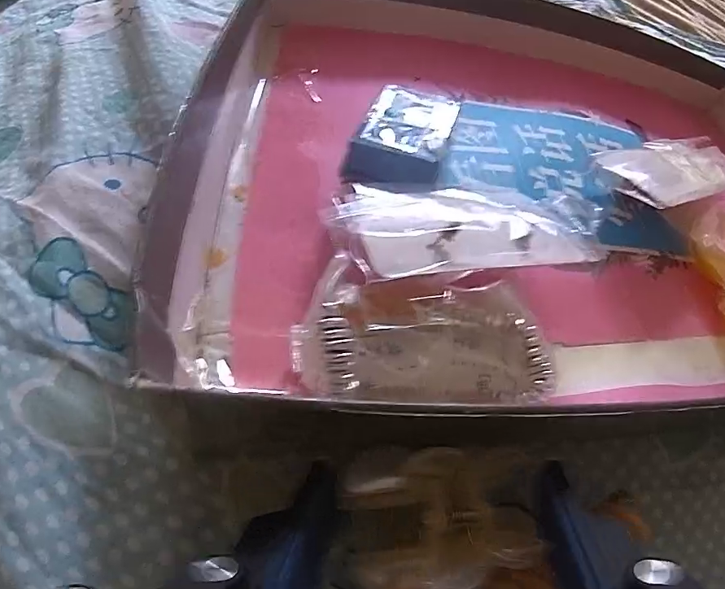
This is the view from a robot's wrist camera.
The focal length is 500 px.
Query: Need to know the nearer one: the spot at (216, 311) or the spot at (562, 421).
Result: the spot at (562, 421)
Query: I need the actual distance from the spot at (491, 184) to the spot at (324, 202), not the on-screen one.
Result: about 6.3 centimeters
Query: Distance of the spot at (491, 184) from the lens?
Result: about 18.2 centimeters
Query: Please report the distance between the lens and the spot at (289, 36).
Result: about 23.3 centimeters
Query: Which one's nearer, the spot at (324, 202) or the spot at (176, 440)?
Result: the spot at (176, 440)
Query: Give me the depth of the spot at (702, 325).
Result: about 16.2 centimeters
